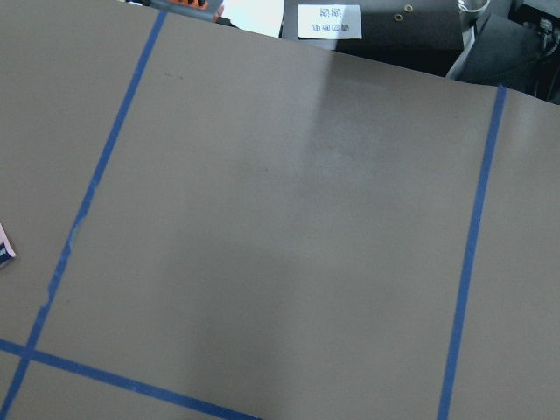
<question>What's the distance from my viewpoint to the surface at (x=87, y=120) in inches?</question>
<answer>17.8 inches.</answer>
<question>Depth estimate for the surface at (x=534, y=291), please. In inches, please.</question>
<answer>16.1 inches.</answer>
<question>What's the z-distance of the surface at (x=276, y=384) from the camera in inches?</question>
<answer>15.3 inches.</answer>
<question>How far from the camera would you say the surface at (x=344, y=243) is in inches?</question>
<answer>16.5 inches.</answer>
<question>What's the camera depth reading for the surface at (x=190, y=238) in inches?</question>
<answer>16.6 inches.</answer>
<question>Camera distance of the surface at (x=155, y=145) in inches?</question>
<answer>17.5 inches.</answer>
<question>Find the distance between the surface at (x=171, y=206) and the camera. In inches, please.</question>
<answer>16.9 inches.</answer>
